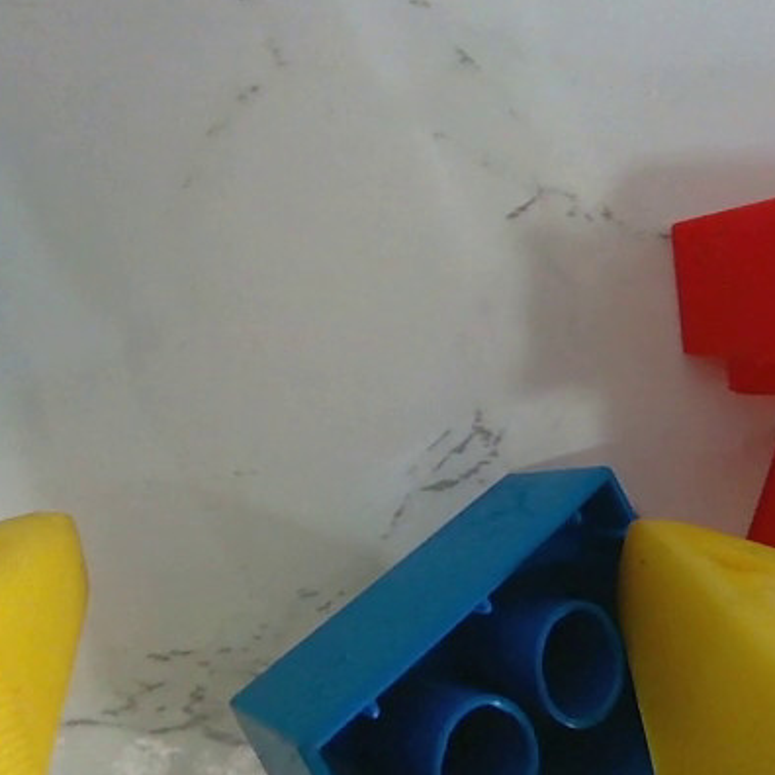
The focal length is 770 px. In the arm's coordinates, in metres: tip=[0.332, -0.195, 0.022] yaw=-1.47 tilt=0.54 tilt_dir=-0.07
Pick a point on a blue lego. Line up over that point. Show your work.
Blue lego: at (474, 672)
Where the gripper would land: (342, 529)
Gap right in the image ≈ 0.014 m
Gap up in the image ≈ -0.011 m
Image right, in the arm's axes = (cos(yaw), sin(yaw)) = (cos(-1.47), sin(-1.47)) = (0.101, -0.995)
Image up, in the arm's axes = (-sin(yaw), cos(yaw)) = (0.995, 0.101)
Move = gap right × image right + gap up × image up = 0.014 × (0.101, -0.995) + (-0.011) × (0.995, 0.101) = (-0.010, -0.015) m
Goal = tip + move = (0.332, -0.195) + (-0.010, -0.015) = (0.322, -0.210) m
Distance to move = √((-0.010)² + (-0.015)²) = 0.018 m
Already lined up (within 0.02 m)? 0.018 < 0.02, so yes
